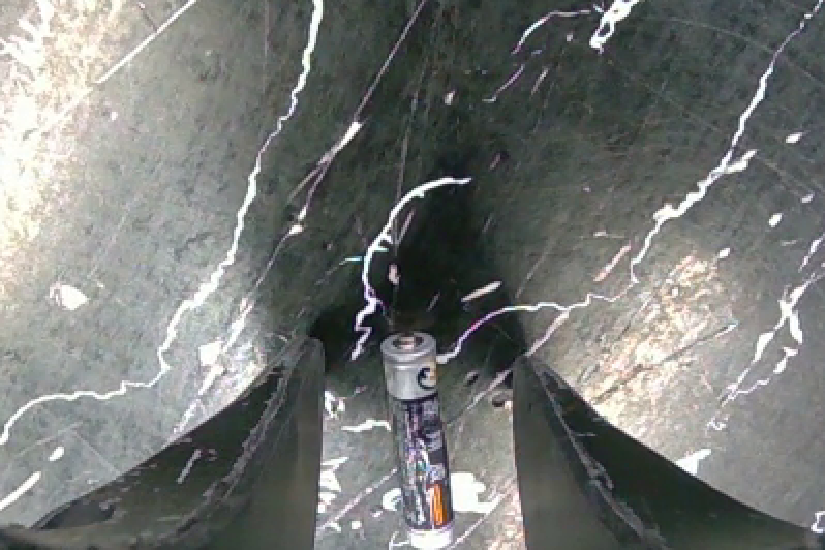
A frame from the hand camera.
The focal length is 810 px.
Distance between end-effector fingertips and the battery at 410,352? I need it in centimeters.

~0.9 cm.

